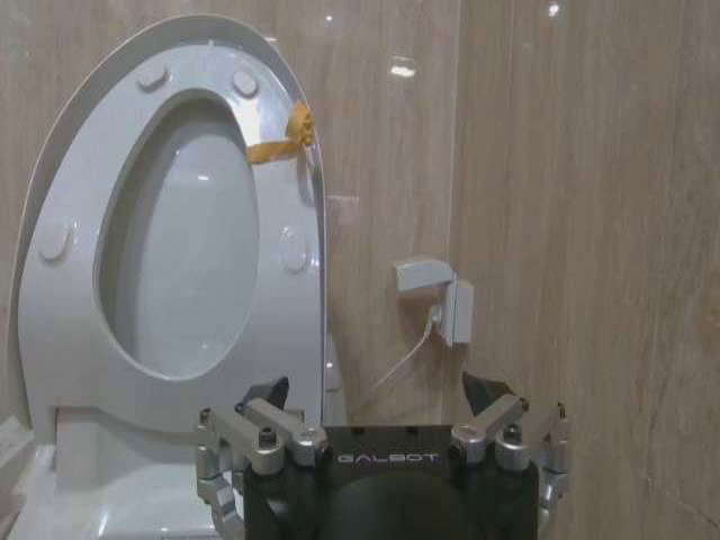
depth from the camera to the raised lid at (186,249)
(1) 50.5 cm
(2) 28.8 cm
1
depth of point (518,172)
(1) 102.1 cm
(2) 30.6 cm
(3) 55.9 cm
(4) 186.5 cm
3
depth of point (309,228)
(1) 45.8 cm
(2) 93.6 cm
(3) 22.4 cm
1
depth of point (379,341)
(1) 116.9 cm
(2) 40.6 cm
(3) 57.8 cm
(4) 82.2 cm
4
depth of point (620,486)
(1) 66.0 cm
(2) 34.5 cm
2
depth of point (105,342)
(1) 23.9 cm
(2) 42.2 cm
2
